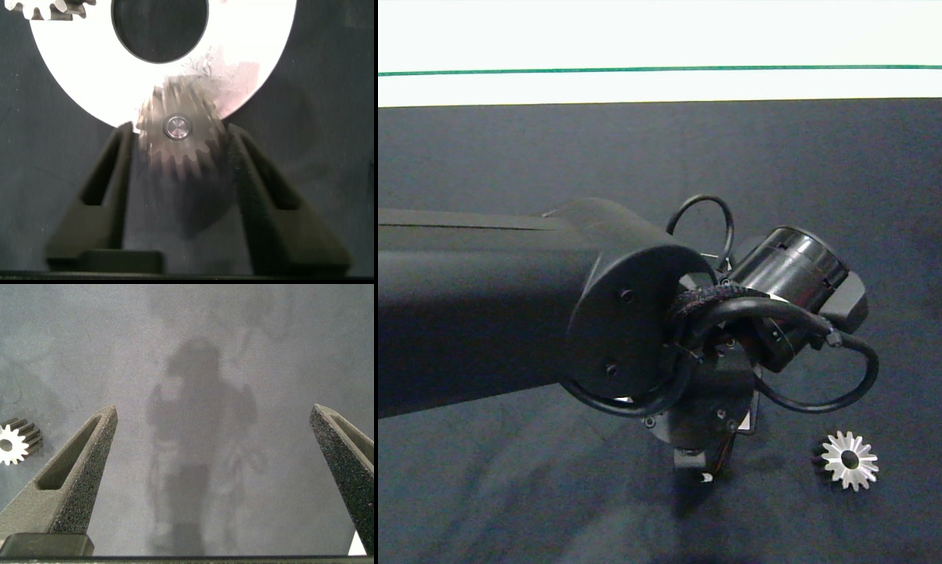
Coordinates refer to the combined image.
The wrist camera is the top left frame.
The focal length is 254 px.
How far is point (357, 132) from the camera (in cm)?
16.7
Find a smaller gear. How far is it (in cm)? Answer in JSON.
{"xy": [181, 159], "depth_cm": 11.5}
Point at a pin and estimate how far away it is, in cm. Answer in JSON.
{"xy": [177, 126], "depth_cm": 11.2}
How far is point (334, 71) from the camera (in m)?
0.151
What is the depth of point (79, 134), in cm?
17.0
